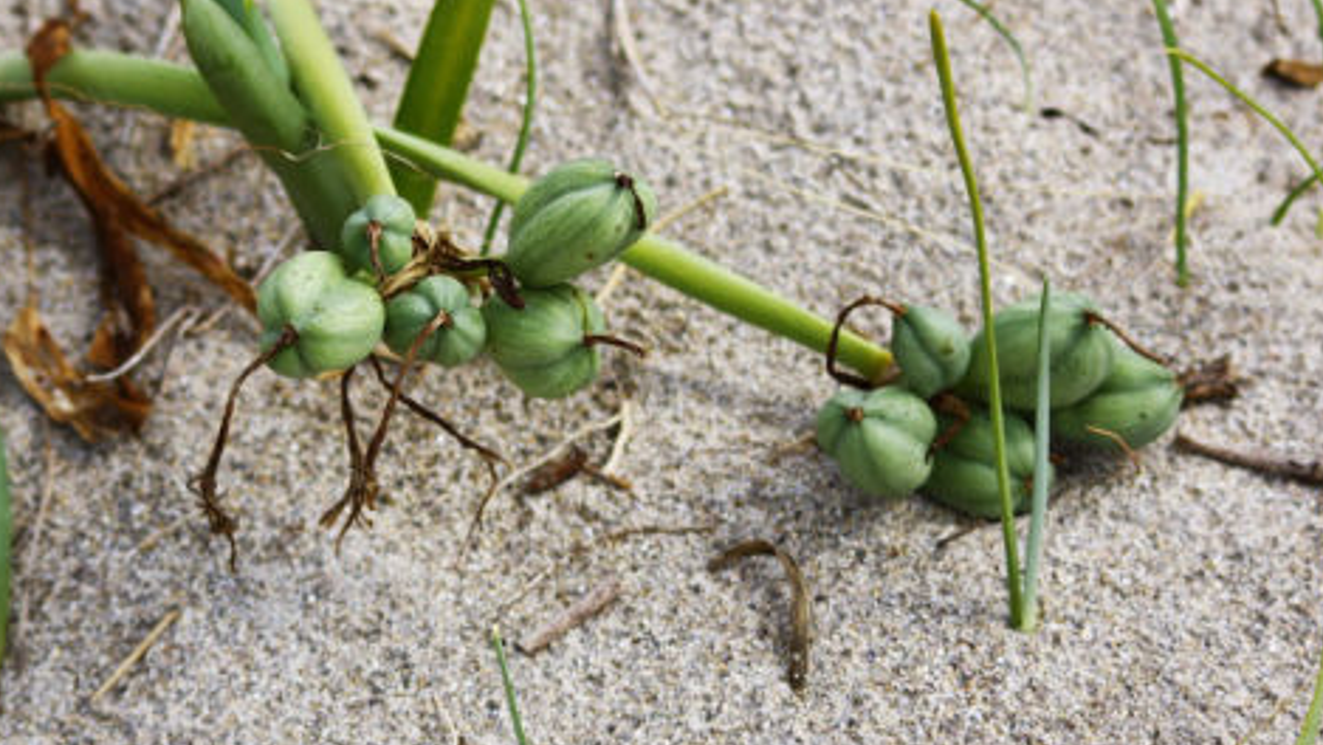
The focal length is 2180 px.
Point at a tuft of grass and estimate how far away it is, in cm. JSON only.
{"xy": [991, 340], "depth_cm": 34.9}
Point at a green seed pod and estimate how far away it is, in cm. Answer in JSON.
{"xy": [1062, 354], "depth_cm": 35.8}
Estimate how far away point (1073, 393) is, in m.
0.36
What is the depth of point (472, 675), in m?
0.37
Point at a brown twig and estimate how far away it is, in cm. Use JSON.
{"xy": [1301, 469], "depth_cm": 38.6}
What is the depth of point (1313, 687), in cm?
35.9
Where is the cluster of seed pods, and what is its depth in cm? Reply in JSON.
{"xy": [461, 286], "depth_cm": 35.1}
